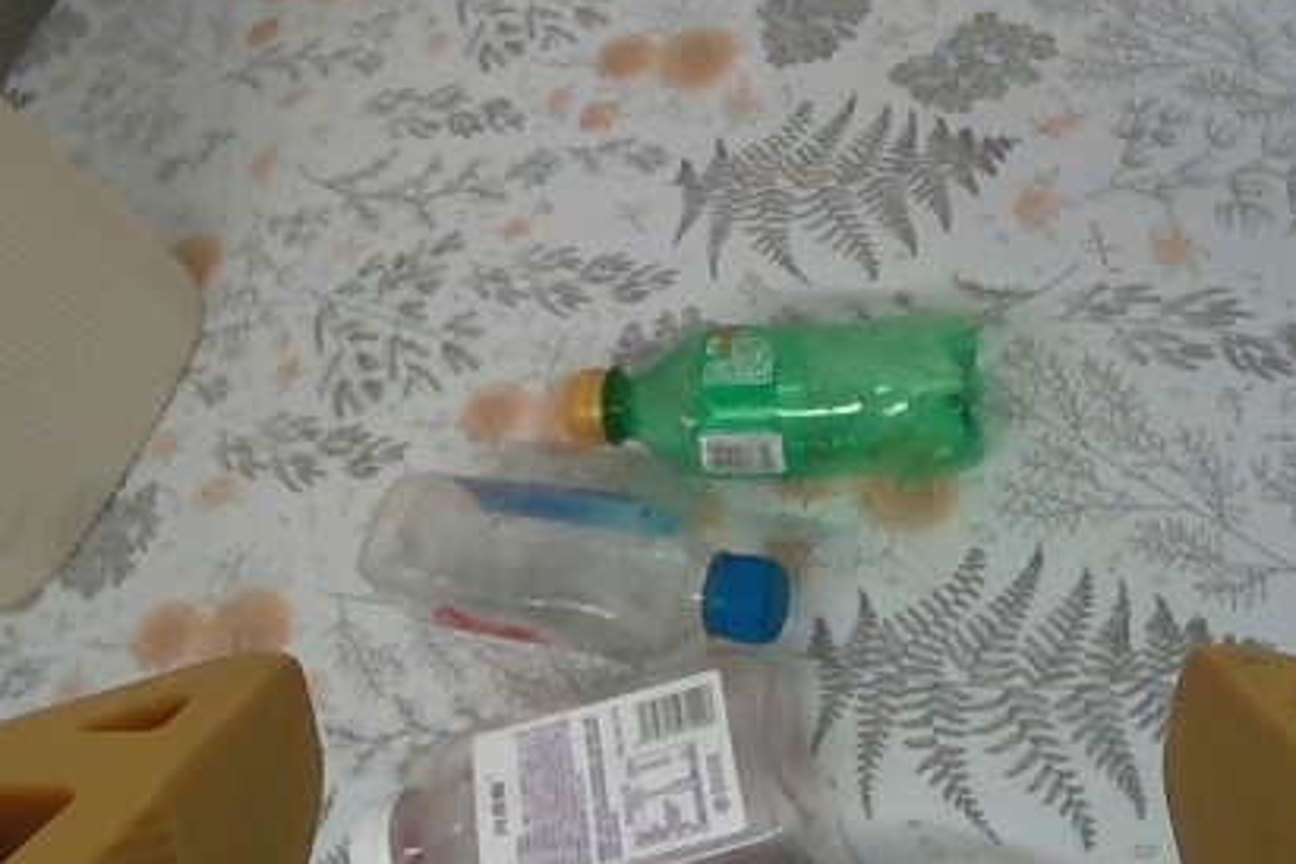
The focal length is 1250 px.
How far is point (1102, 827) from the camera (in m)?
0.397
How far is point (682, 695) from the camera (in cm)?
41.7
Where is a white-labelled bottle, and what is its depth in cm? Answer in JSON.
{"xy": [663, 783], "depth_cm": 40.5}
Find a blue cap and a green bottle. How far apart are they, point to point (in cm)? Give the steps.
Blue cap: at (748, 594), depth ≈ 42.8 cm
Green bottle: at (777, 398), depth ≈ 44.4 cm
Offset in the image plane ≈ 6.6 cm
Depth offset = 44.4 − 42.8 = 1.6 cm
Total distance = √(offset in the image plane² + depth offset²) = √(6.6² + 1.6²) = 6.8 cm
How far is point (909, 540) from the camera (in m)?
0.465
